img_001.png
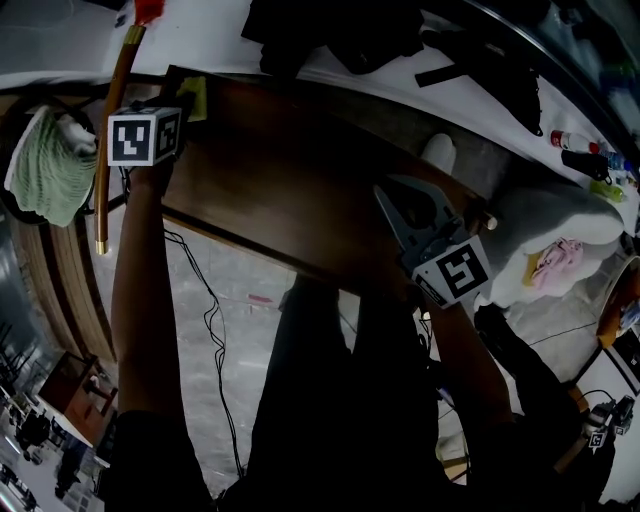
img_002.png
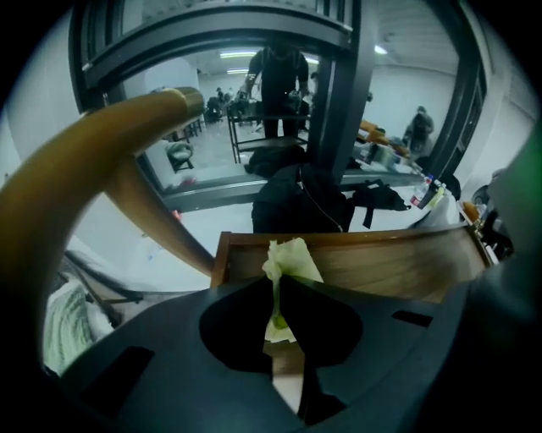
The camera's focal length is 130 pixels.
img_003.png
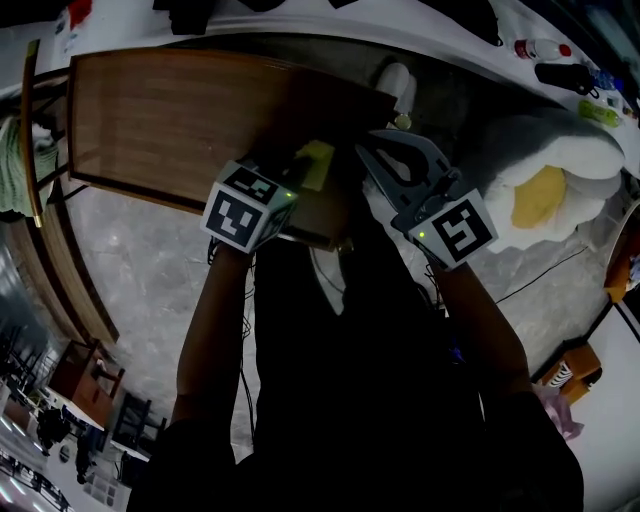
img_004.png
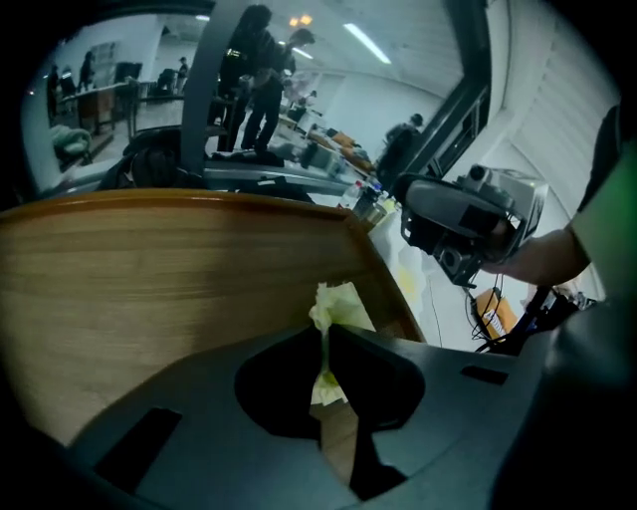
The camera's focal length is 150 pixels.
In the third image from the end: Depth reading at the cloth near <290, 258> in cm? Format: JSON {"estimate_cm": 10.9}
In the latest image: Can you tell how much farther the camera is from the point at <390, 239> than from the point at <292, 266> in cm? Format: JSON {"estimate_cm": 61.0}
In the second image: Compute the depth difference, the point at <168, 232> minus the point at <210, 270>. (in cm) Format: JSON {"estimate_cm": -4.6}
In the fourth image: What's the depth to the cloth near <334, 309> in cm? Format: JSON {"estimate_cm": 10.7}
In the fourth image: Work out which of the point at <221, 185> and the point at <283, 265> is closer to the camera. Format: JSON {"estimate": "point at <283, 265>"}
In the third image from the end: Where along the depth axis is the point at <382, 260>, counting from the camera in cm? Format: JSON {"estimate_cm": 12.0}
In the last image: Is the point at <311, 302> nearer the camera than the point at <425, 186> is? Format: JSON {"estimate": false}
